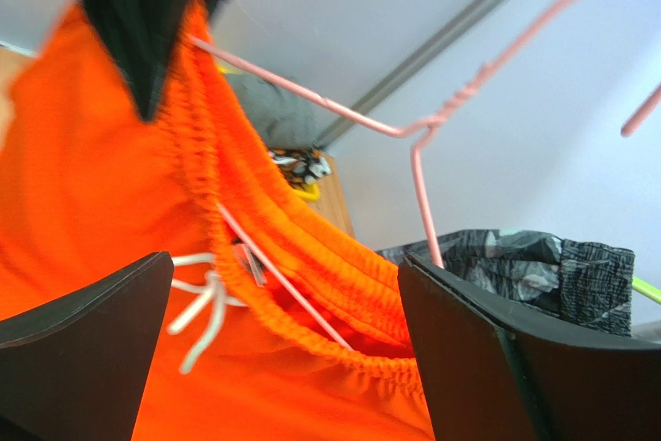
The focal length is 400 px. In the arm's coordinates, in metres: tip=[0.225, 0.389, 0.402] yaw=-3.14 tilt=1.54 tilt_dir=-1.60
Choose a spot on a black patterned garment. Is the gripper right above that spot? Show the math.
Black patterned garment: pixel (565, 276)
Where the gripper would land: (49, 418)
Offset right in the picture ≈ 0.232 m
Offset up in the picture ≈ 0.061 m
Picture right, in the arm's axes = (cos(yaw), sin(yaw)) = (cos(-3.14), sin(-3.14)) = (-1.000, -0.002)
Picture up, in the arm's axes = (-sin(yaw), cos(yaw)) = (0.002, -1.000)
Move = offset right * picture right + offset up * picture up = 0.232 * (-1.000, -0.002) + 0.061 * (0.002, -1.000) = (-0.232, -0.061) m
Target = tip + move = (0.225, 0.389) + (-0.232, -0.061) = (-0.007, 0.328) m
Distance to move = sqrt((-0.232)^2 + (-0.061)^2) = 0.240 m
Lined up (within 0.02 m)? 0.240 >= 0.02, so no
